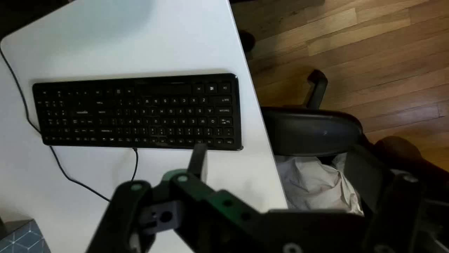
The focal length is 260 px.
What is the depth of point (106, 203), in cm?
61.5
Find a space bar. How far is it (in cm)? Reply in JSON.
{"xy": [180, 89], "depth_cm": 46.2}
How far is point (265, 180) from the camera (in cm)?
49.4
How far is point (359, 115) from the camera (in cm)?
111.4
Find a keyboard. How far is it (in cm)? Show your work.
Position in the image: (166, 111)
Endpoints: (135, 78), (138, 147)
Size in the image = √((138 - 135)² + (147 - 78)²) = 69 px
Real size ≈ 13.6 cm
Depth = focal length × real size / size in the image = 260 × 13.6 / 69 = 51.2 cm
